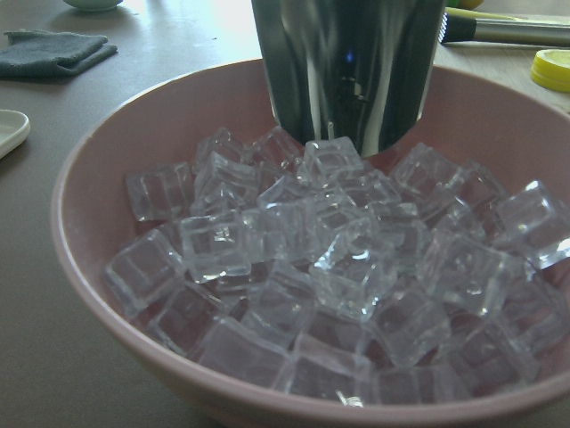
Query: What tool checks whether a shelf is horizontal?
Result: A spirit level
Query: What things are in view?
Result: Bowl, ice cubes, cup, folded cloth, yellow slices
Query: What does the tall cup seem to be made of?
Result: Shiny metal
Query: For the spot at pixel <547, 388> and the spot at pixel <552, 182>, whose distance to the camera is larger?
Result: the spot at pixel <552, 182>
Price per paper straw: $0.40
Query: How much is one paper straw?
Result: $0.40
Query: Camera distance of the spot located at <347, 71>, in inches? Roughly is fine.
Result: 7 in
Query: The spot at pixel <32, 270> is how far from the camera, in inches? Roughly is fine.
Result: 9 in
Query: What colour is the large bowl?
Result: The large bowl is pink.
